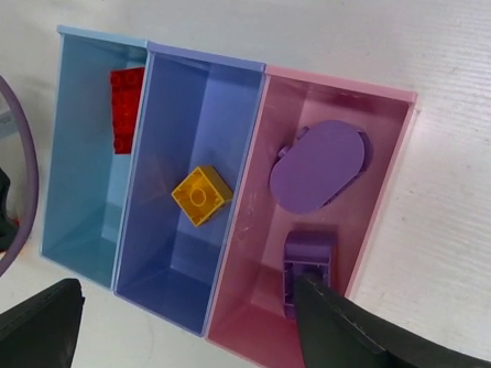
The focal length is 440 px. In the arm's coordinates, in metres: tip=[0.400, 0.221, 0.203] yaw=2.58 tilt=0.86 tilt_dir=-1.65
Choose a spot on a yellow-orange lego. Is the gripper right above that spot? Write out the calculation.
Yellow-orange lego: pixel (202, 196)
Going straight down, the gripper lands at: (315, 224)
Gap right in the picture: about -0.077 m
Gap up in the picture: about 0.019 m
Picture right, in the arm's axes = (cos(yaw), sin(yaw)) = (cos(2.58), sin(2.58)) = (-0.846, 0.533)
Picture up, in the arm's axes = (-sin(yaw), cos(yaw)) = (-0.533, -0.846)
Move = gap right * picture right + gap up * picture up = -0.077 * (-0.846, 0.533) + 0.019 * (-0.533, -0.846) = (0.055, -0.057) m
Target = tip + move = (0.400, 0.221) + (0.055, -0.057) = (0.455, 0.164) m
Length of the move = sqrt(0.055^2 + (-0.057)^2) = 0.079 m
Lined up (within 0.02 m)? 0.079 >= 0.02, so no
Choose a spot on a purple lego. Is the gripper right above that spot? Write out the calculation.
Purple lego: pixel (307, 261)
Going straight down, the gripper lands at: (315, 224)
Gap right in the picture: about 0.001 m
Gap up in the picture: about -0.021 m
Picture right, in the arm's axes = (cos(yaw), sin(yaw)) = (cos(2.58), sin(2.58)) = (-0.846, 0.533)
Picture up, in the arm's axes = (-sin(yaw), cos(yaw)) = (-0.533, -0.846)
Move = gap right * picture right + gap up * picture up = 0.001 * (-0.846, 0.533) + (-0.021) * (-0.533, -0.846) = (0.010, 0.018) m
Target = tip + move = (0.400, 0.221) + (0.010, 0.018) = (0.410, 0.239) m
Length of the move = sqrt(0.010^2 + 0.018^2) = 0.021 m
Lined up (within 0.02 m)? 0.021 >= 0.02, so no
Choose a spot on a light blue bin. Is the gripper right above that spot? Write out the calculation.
Light blue bin: pixel (85, 182)
Going straight down, the gripper lands at: (315, 224)
Gap right in the picture: about -0.177 m
Gap up in the picture: about 0.029 m
Picture right, in the arm's axes = (cos(yaw), sin(yaw)) = (cos(2.58), sin(2.58)) = (-0.846, 0.533)
Picture up, in the arm's axes = (-sin(yaw), cos(yaw)) = (-0.533, -0.846)
Move = gap right * picture right + gap up * picture up = -0.177 * (-0.846, 0.533) + 0.029 * (-0.533, -0.846) = (0.134, -0.119) m
Target = tip + move = (0.400, 0.221) + (0.134, -0.119) = (0.534, 0.102) m
Length of the move = sqrt(0.134^2 + (-0.119)^2) = 0.179 m
Lined up (within 0.02 m)? 0.179 >= 0.02, so no
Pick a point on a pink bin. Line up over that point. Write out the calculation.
Pink bin: pixel (377, 171)
Going straight down, the gripper lands at: (315, 224)
Gap right in the picture: about 0.038 m
Gap up in the picture: about 0.036 m
Picture right, in the arm's axes = (cos(yaw), sin(yaw)) = (cos(2.58), sin(2.58)) = (-0.846, 0.533)
Picture up, in the arm's axes = (-sin(yaw), cos(yaw)) = (-0.533, -0.846)
Move = gap right * picture right + gap up * picture up = 0.038 * (-0.846, 0.533) + 0.036 * (-0.533, -0.846) = (-0.051, -0.010) m
Target = tip + move = (0.400, 0.221) + (-0.051, -0.010) = (0.349, 0.211) m
Length of the move = sqrt((-0.051)^2 + (-0.010)^2) = 0.052 m
Lined up already (within 0.02 m)? 0.052 >= 0.02, so no
